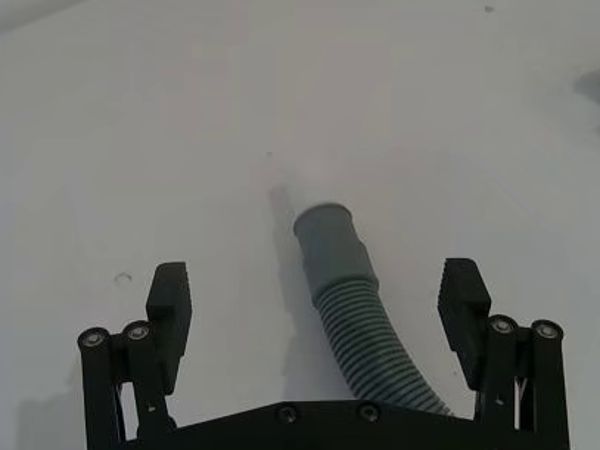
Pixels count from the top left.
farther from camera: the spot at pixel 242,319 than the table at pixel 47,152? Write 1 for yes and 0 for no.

0

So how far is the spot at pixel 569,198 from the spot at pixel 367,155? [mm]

97 mm

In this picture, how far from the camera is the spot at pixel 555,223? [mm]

265 mm

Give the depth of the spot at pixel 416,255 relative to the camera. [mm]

256 mm

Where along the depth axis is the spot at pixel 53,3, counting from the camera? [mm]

348 mm

